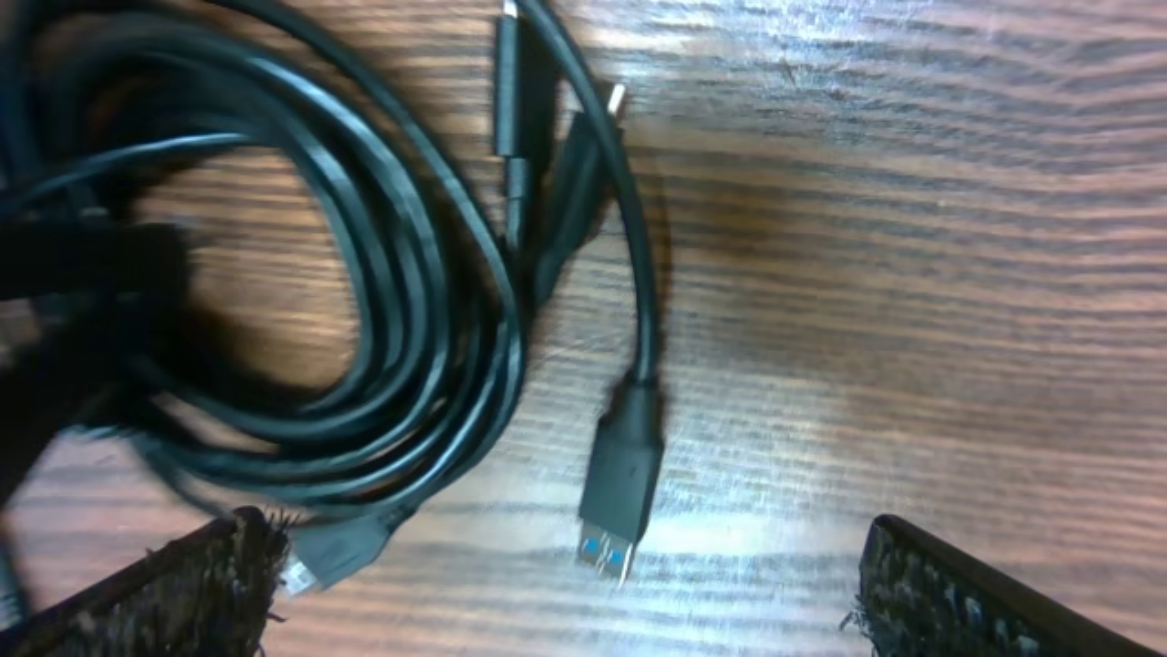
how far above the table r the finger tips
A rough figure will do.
Roughly 4 cm
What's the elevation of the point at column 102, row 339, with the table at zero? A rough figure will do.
Roughly 3 cm
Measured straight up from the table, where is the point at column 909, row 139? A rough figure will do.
Roughly 0 cm
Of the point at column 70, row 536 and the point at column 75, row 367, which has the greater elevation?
The point at column 75, row 367
